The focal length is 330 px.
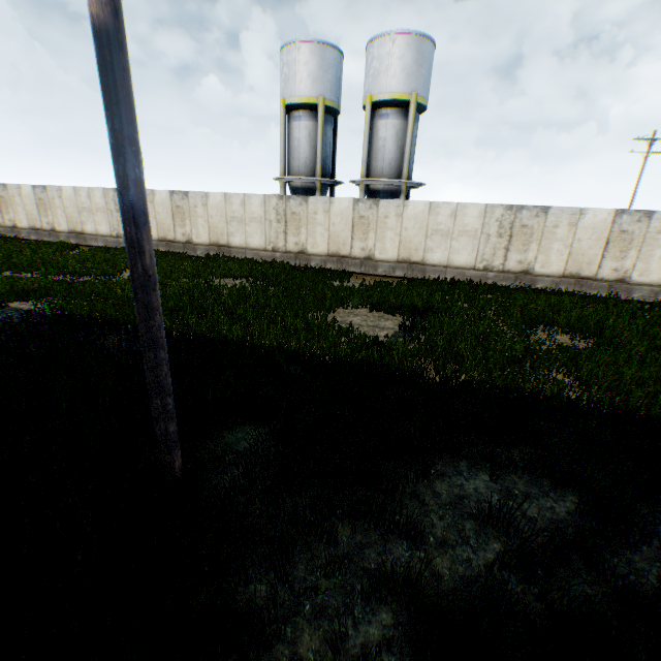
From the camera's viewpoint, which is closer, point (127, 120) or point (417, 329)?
point (127, 120)

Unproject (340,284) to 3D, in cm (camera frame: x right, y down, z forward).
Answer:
(41, -193, 1389)

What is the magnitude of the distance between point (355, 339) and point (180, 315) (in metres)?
5.03

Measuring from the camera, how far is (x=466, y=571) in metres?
3.15

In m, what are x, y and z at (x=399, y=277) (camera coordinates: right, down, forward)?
(3.66, -2.83, 17.59)

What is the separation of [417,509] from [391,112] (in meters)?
22.5

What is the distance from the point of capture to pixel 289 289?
12.5m

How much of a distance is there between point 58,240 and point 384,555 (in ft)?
94.7

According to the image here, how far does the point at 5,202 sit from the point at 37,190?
11.7 feet

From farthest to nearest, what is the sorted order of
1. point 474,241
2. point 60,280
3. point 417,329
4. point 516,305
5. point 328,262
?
point 328,262
point 474,241
point 60,280
point 516,305
point 417,329

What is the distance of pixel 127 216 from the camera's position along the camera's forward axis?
106 inches

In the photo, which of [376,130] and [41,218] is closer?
[376,130]

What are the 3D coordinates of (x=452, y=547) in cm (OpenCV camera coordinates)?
(125, 221, 337)

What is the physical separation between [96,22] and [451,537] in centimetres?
531

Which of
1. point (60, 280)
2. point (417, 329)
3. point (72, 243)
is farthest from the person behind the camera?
point (72, 243)

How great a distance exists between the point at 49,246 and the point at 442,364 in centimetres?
2194

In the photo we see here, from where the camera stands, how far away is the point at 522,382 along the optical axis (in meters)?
6.22

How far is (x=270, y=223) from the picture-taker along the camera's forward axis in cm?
1806

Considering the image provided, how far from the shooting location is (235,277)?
47.3ft

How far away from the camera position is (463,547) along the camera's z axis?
3.37 meters

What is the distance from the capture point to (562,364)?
7047 mm

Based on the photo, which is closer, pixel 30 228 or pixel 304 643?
pixel 304 643

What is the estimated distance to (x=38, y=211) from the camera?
22641 mm
